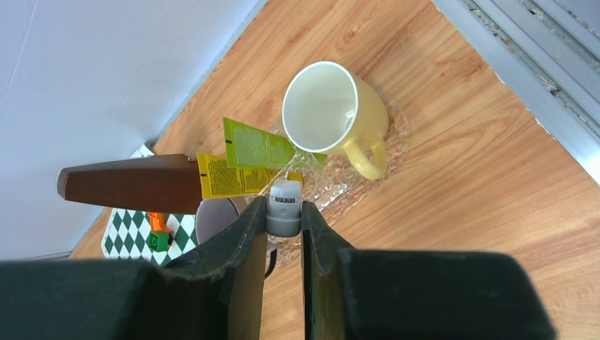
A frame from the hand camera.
Relative to pixel <407, 163>, how far back does pixel <221, 114> sit? Roughly is fine. Reply in plain English.
Answer:
Pixel <221, 114> is more remote from the camera than pixel <407, 163> by 182 millimeters.
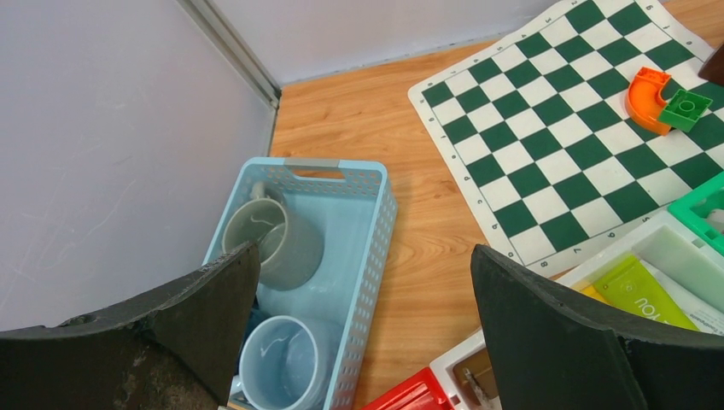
Relative to pixel <446, 348>, how far back does pixel <149, 33> sit? Roughly is fine. Reply in plain English.
Answer:
Pixel <149, 33> is more remote from the camera than pixel <446, 348> by 72 millimeters.
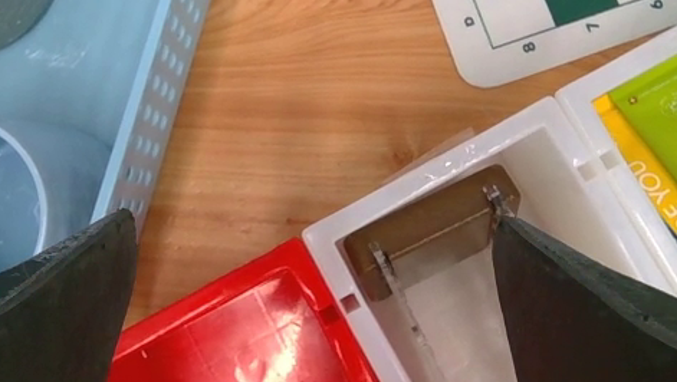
Relative to pixel <674, 371>, how far back does pixel <111, 145> sit? Roughly is fine. Reply in plain English.
Answer:
Pixel <111, 145> is more remote from the camera than pixel <674, 371> by 258 millimeters.
